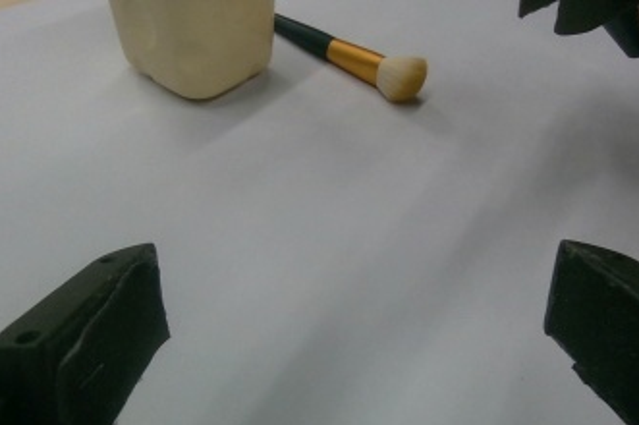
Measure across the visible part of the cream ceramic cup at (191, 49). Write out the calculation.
Actual size ≈ 9.4 cm
Edge pixels: (124, 49), (271, 49)
Apparent size = 271 − 124 = 147 px
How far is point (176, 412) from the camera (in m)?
0.154
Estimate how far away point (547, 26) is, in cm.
40.7
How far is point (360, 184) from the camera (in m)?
0.241
